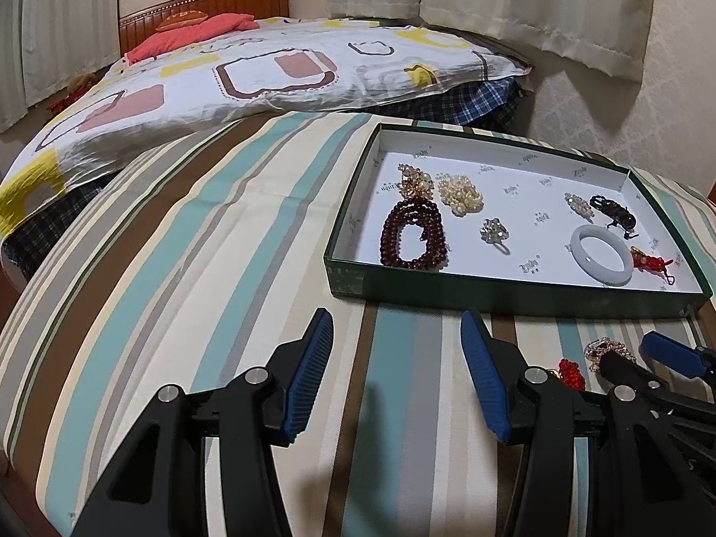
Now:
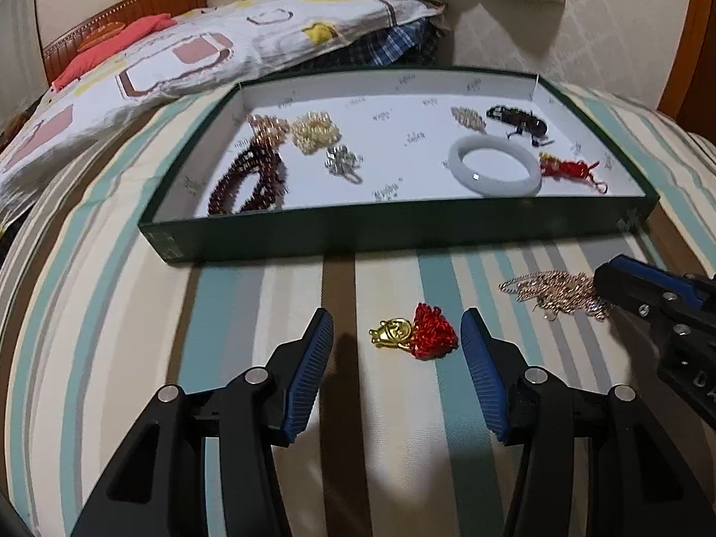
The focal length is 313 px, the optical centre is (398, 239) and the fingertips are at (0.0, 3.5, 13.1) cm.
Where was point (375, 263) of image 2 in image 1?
[527, 325]
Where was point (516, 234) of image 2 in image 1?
[617, 314]
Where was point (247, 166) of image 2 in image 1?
[406, 215]
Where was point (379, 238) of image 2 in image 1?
[531, 308]
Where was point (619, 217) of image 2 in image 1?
[682, 308]
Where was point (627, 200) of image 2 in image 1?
[689, 296]
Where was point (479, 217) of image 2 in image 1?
[597, 300]
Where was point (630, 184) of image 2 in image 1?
[692, 281]
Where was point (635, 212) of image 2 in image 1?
[693, 305]
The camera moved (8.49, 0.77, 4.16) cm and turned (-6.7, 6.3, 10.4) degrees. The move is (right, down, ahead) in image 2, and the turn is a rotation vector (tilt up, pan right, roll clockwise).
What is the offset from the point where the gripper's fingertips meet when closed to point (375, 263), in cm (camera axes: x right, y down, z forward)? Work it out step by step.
Same point in image 1: (527, 325)
Lens distortion: too large to triangulate
Depth ~ 16.3 cm
Right of the camera = (x - centre x) * depth / focal length = (375 - 398) * 16.3 / 313 = -1.2 cm
Down from the camera = (y - centre y) * depth / focal length = (263 - 239) * 16.3 / 313 = 1.2 cm
Offset = (right, down, depth) - fingertips = (-1.2, 1.2, 16.3) - (0.0, 3.5, 13.1) = (-1.2, -2.3, 3.2) cm
If I closed now, would that point be between the fingertips? no
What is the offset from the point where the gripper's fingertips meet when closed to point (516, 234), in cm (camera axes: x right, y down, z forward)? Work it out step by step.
Same point in image 1: (617, 314)
Lens distortion: too large to triangulate
Depth ~ 16.9 cm
Right of the camera ~ 6.7 cm
Down from the camera ~ -0.3 cm
Offset = (right, down, depth) - fingertips = (6.7, -0.3, 16.9) - (0.0, 3.5, 13.1) = (6.7, -3.8, 3.8) cm
If I closed now, would that point be between the fingertips? no
